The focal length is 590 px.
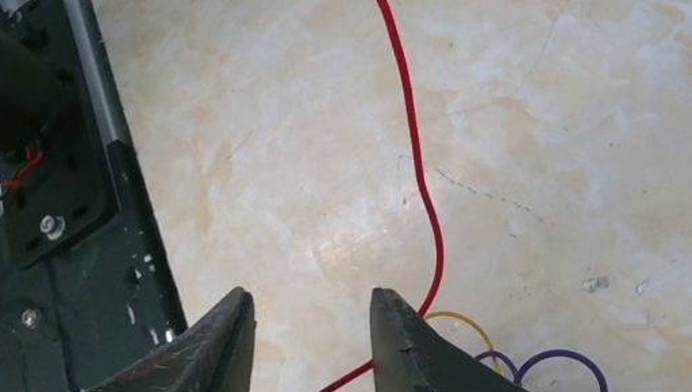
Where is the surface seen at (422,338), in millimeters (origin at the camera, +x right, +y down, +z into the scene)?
(14, 26, 105)

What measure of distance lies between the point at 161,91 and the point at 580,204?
0.24m

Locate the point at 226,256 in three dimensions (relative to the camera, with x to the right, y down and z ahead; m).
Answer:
(-0.058, 0.029, 0.281)

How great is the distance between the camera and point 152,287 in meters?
0.29

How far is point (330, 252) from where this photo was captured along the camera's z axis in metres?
0.26

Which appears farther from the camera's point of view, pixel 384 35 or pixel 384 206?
pixel 384 35

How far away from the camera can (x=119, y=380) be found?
8.7 cm

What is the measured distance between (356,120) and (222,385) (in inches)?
7.77

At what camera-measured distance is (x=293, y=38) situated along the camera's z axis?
0.31m

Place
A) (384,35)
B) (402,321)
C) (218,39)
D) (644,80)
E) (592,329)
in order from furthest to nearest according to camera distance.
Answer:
(218,39)
(384,35)
(644,80)
(592,329)
(402,321)

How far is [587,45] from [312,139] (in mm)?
128

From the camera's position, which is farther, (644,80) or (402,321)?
(644,80)

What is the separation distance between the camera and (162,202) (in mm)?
308

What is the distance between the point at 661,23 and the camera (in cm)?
24.0

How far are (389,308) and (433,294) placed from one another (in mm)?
117

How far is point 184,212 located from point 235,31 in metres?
0.11

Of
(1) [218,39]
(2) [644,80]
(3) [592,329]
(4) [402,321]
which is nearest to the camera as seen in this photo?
(4) [402,321]

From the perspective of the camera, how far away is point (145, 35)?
1.187 ft

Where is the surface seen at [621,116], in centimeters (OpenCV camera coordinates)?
(10.8, -3.1, 23.2)

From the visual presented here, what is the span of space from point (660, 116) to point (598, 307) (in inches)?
3.06

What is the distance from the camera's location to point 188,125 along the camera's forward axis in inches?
12.63

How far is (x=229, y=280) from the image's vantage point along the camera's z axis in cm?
27.5

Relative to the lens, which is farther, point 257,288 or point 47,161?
point 47,161
